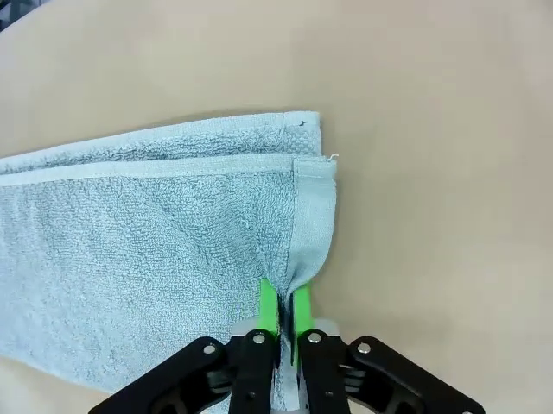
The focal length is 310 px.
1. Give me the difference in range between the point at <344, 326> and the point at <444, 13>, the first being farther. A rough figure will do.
About 4 centimeters further away.
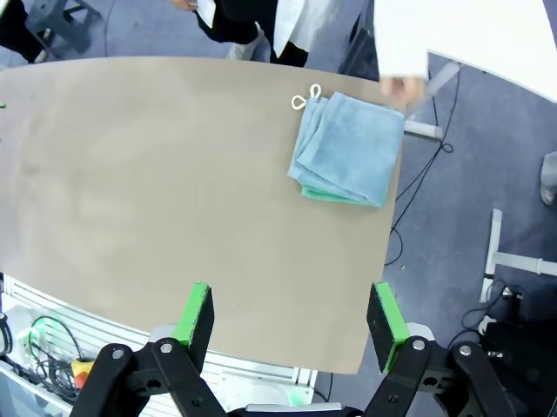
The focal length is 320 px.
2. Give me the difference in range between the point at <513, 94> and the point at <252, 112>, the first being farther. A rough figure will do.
About 84 centimeters further away.
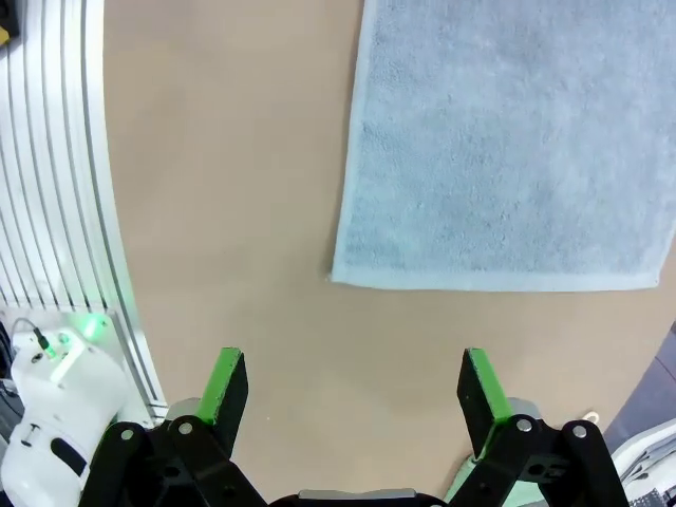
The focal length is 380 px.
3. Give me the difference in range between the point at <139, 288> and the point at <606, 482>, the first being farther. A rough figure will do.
About 21 centimeters further away.
